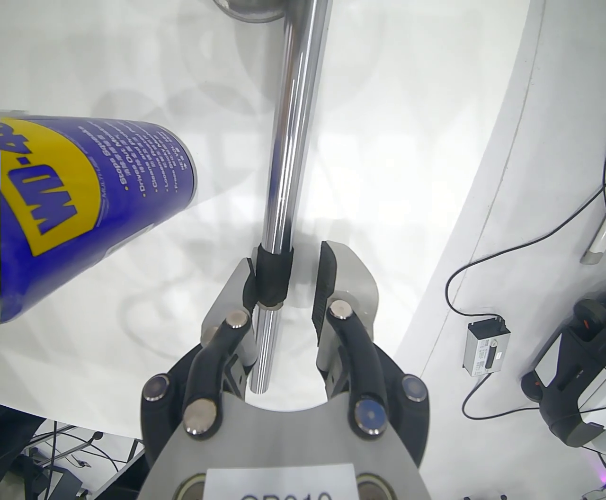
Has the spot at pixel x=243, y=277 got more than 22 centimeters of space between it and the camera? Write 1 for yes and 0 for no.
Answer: 0
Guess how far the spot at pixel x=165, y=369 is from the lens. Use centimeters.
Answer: About 19.4 centimeters.
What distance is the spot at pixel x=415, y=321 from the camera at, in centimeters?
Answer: 85.4 centimeters, roughly.
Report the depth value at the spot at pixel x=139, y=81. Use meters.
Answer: It's roughly 0.097 meters from the lens.
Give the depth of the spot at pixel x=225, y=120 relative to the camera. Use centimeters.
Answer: 10.6 centimeters.
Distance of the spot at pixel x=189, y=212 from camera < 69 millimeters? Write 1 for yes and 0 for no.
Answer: 0
